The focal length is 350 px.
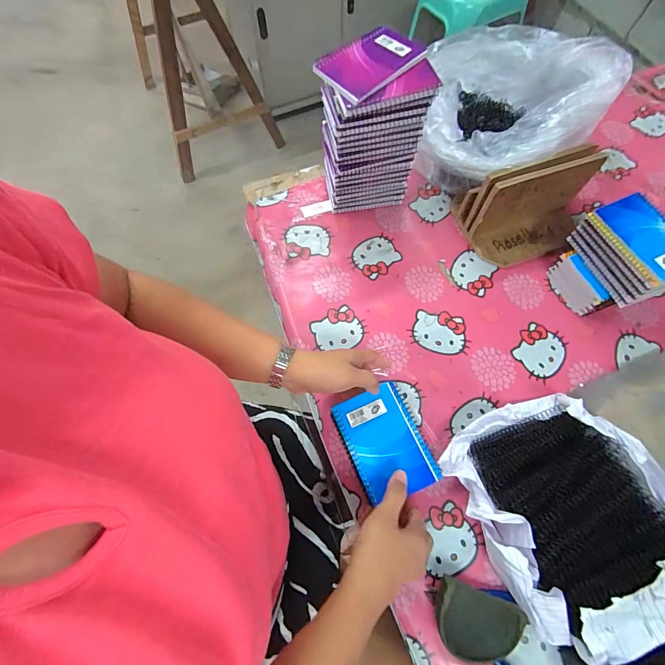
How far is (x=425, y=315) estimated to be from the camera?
1.848ft

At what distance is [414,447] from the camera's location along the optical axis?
0.430 meters

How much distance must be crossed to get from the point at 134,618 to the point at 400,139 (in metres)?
0.581

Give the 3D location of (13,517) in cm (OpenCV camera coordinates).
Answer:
(-13.5, 7.9, 14.7)

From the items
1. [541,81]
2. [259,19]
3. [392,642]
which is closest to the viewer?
[392,642]

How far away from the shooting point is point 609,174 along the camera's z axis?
0.655m

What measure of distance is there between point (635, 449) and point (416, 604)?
326 millimetres

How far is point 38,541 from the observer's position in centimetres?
15.9

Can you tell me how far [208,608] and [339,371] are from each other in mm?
247

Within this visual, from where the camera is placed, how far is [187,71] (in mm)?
1622

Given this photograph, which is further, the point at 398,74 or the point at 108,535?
the point at 398,74

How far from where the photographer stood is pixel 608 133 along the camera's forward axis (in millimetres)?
689

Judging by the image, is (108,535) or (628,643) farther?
(628,643)

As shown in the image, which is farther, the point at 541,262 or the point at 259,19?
the point at 259,19

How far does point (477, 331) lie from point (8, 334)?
1.780 feet

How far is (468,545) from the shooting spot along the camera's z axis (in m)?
0.440

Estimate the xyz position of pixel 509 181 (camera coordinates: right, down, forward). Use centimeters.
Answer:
(25.6, -21.8, 50.1)

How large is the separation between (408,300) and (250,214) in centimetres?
32.8

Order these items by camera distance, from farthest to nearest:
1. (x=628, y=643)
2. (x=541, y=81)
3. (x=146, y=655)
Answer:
(x=541, y=81), (x=628, y=643), (x=146, y=655)

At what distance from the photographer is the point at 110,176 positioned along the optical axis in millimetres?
1569

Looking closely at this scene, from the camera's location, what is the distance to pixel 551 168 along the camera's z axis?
20.12 inches

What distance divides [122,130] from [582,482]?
215.9cm

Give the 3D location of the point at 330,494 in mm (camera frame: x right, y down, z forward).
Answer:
(-4, 244, 523)
